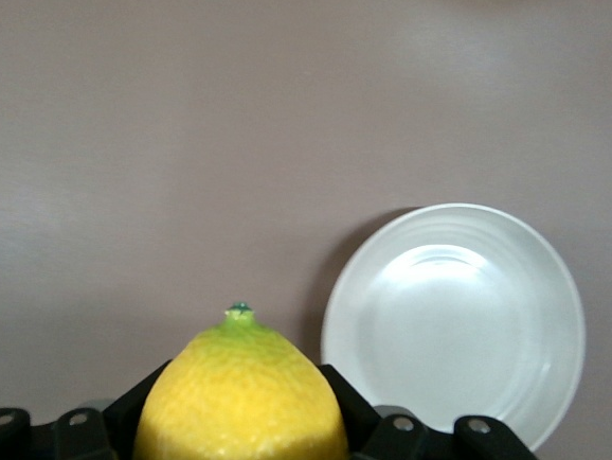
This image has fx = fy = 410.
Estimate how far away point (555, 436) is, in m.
0.324
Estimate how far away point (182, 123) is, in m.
0.290
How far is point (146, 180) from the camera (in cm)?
28.7
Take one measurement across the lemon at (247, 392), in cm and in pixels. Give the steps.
Actual size ≈ 5.3 cm
Edges: (149, 392), (333, 392)
Size in the image = 333 − 149 = 184 px
